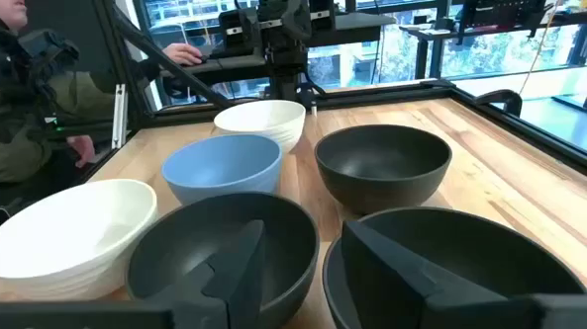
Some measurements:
> From the tips of the fingers, how far forward along the approach axis is the white bowl located at [57, 251]?
approx. 0.183 meters
> What's the distance from the claw tips to the blue bowl located at [227, 164]?
approx. 0.378 meters
> Would you say the black bowl located at [383, 162] is left or right of the gripper?
right
> For this image, determine the depth of the black bowl located at [383, 162].
approx. 0.443 meters
> In the wrist cam view, is the white bowl located at [57, 251] up or down from where the gripper points, and by how much?
down 0.130 meters
